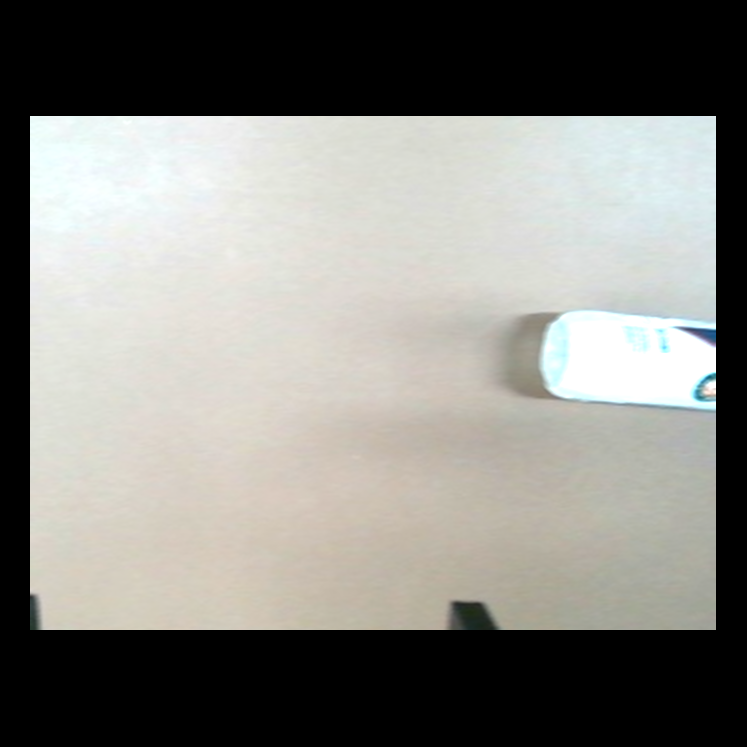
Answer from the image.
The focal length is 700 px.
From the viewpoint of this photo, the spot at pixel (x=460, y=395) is 25 inches away.
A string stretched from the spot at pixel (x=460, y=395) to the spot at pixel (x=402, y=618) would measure 9 inches.
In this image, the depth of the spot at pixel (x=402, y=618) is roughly 27 inches.
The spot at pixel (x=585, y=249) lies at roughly 25 inches from the camera.
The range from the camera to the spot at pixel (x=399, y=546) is 26 inches.
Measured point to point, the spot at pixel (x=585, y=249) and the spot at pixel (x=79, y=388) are 18 inches apart.
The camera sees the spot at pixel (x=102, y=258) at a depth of 23 inches.
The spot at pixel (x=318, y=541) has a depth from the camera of 26 inches.
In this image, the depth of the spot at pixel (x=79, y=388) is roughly 24 inches.
